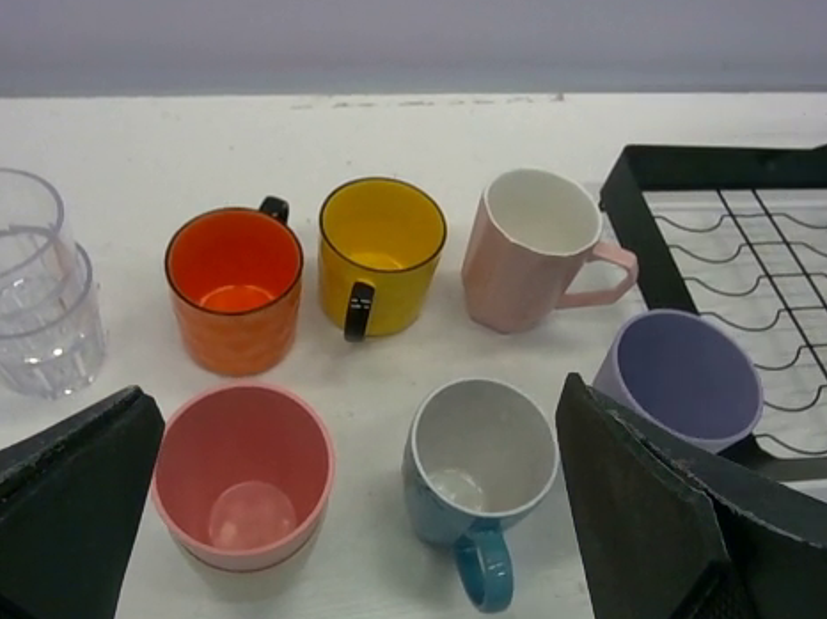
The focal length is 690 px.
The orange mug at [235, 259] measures 0.09m across.
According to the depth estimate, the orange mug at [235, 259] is 0.49m from the camera.
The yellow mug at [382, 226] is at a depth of 0.52m.
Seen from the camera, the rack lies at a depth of 0.61m.
